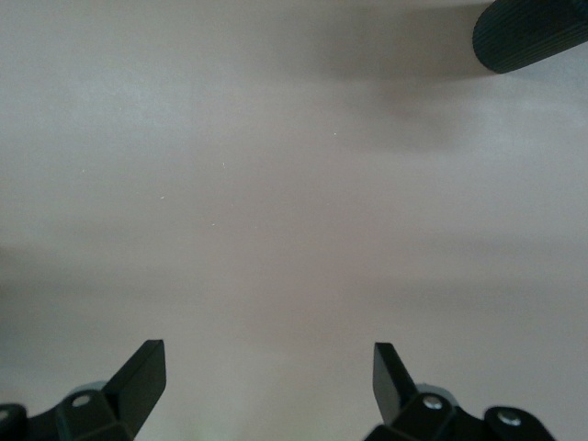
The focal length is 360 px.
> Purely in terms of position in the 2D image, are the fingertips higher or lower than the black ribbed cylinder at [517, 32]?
In the 2D image, the fingertips appear lower than the black ribbed cylinder at [517, 32].
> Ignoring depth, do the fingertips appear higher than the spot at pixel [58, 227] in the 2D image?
No.
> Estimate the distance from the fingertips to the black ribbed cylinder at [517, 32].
I estimate 16.5 inches.
